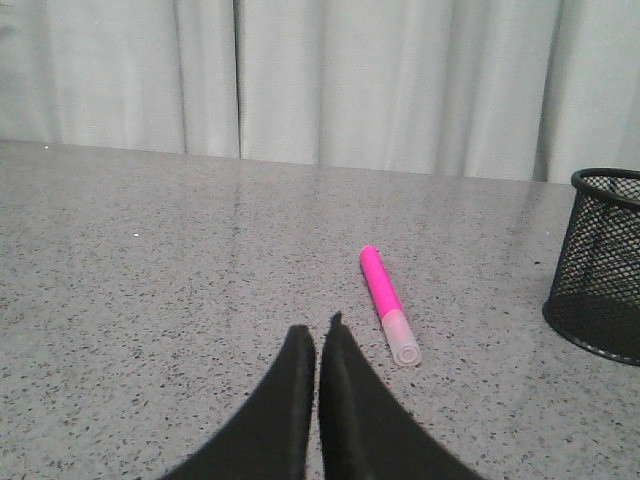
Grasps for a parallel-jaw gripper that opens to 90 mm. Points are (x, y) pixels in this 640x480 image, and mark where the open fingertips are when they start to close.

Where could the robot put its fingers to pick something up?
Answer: [[355, 301], [408, 302]]

